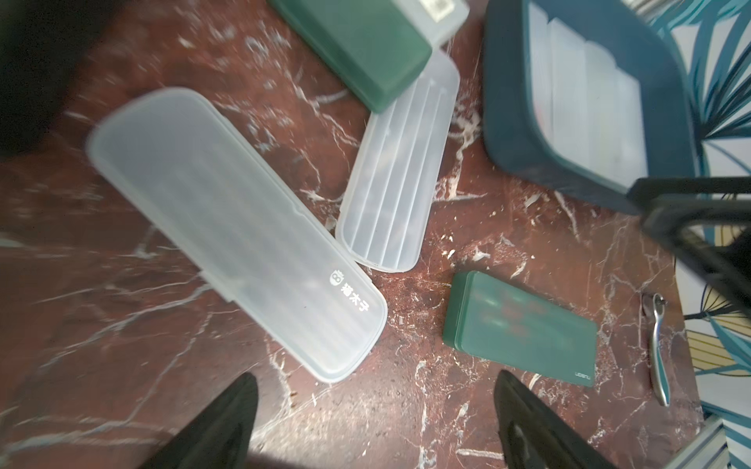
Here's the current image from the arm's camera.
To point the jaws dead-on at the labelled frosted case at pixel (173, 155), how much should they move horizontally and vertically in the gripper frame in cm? left: 12.9cm, up: 5.3cm
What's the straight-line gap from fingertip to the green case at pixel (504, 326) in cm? 20.4cm
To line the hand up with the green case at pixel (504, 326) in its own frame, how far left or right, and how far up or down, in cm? right: 12.5cm, down: 10.2cm
